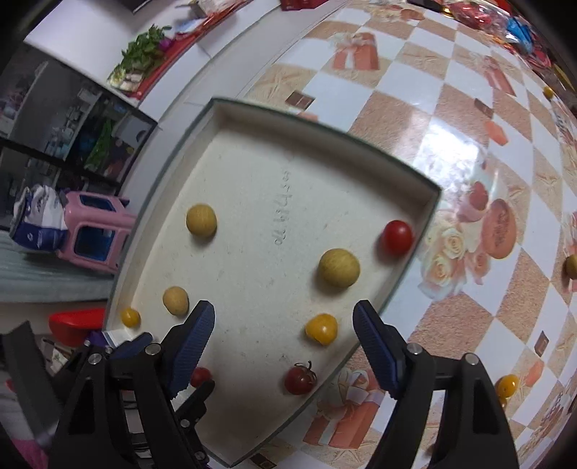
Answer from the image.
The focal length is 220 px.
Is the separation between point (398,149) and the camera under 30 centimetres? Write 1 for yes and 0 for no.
1
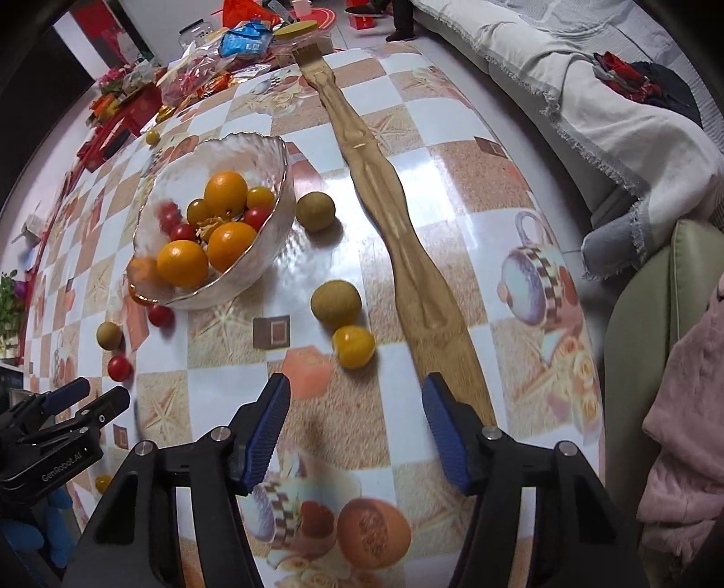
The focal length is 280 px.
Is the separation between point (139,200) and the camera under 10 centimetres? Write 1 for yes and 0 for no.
0
